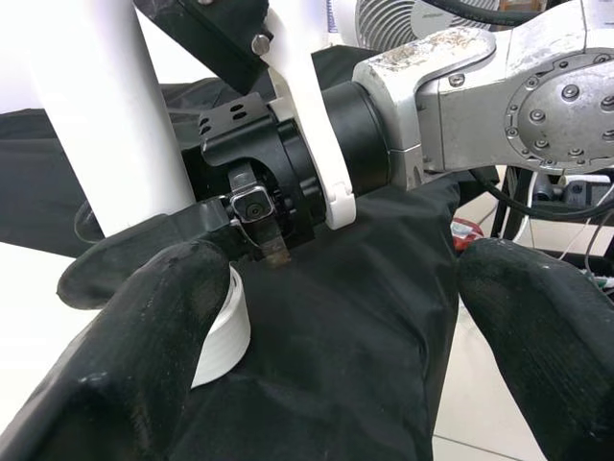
Input: The point at (481, 92) — depth?
Output: 5.5 in
Input: The point at (438, 369) — depth?
Output: 7.8 in
Input: The point at (350, 347) — depth?
Output: 7.7 in
Input: The point at (412, 343) — depth?
Output: 7.8 in
Input: The point at (287, 61) — depth?
Output: 4.7 in
Input: The point at (209, 407) — depth?
Output: 6.9 in
Input: What depth would a depth sensor at the camera report for the point at (406, 329)?
Output: 8.0 in
